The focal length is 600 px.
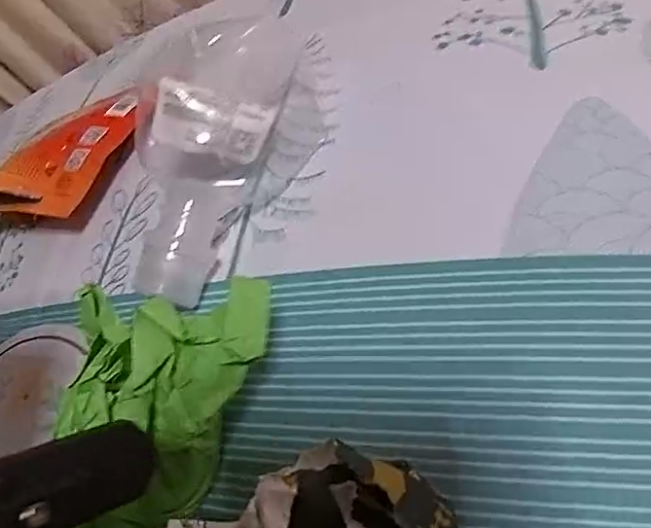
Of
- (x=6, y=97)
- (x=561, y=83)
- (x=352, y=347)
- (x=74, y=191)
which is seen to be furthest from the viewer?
(x=6, y=97)

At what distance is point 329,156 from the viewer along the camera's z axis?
227 mm

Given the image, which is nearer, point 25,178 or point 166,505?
point 166,505

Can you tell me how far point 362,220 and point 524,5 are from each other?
126 mm

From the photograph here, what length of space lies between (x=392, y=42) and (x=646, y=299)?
16.5cm

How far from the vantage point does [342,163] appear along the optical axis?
8.70 inches

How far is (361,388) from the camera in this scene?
16.5 centimetres

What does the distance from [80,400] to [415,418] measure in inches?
3.78

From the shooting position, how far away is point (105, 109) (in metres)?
0.312

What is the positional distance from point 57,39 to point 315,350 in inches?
25.79

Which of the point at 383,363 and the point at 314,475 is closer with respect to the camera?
the point at 314,475

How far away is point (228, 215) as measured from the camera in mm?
228

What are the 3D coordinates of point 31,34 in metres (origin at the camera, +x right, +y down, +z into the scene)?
(-0.349, -0.295, 0.622)

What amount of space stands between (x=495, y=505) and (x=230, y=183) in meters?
0.155

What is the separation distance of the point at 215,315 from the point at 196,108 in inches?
3.67

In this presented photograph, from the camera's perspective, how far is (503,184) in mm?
182

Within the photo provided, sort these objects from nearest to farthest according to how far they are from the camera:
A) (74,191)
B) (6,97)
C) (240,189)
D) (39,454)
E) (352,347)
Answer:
(39,454), (352,347), (240,189), (74,191), (6,97)

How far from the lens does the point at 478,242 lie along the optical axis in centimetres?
17.4

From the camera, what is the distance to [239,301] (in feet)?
0.530

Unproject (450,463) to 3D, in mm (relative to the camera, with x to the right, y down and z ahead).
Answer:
(31, 49, 141)

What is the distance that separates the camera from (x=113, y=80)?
0.386m

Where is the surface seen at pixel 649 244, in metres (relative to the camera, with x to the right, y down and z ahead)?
(0.089, -0.009, 0.148)
